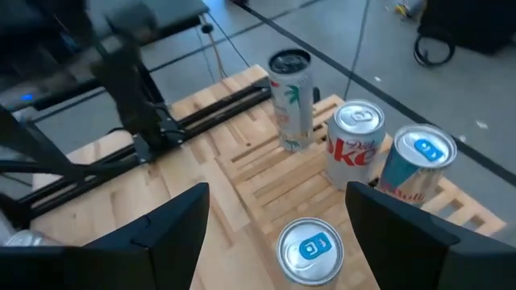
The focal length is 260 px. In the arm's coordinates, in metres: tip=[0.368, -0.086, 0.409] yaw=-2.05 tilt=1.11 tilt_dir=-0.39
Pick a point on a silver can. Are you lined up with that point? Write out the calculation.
Silver can: at (355, 124)
Going straight down, the gripper lands at: (299, 276)
Offset right in the image ≈ 0.080 m
Offset up in the image ≈ 0.156 m
Image right, in the arm's axes = (cos(yaw), sin(yaw)) = (cos(-2.05), sin(-2.05)) = (-0.461, -0.887)
Image up, in the arm's axes = (-sin(yaw), cos(yaw)) = (0.887, -0.461)
Move = offset right × image right + offset up × image up = 0.080 × (-0.461, -0.887) + 0.156 × (0.887, -0.461) = (0.101, -0.143) m
New position = tip + move = (0.368, -0.086) + (0.101, -0.143) = (0.469, -0.229) m
Length of the move = √(0.101² + (-0.143)²) = 0.175 m
Lined up (within 0.02 m)? 0.175 ≥ 0.02, so no
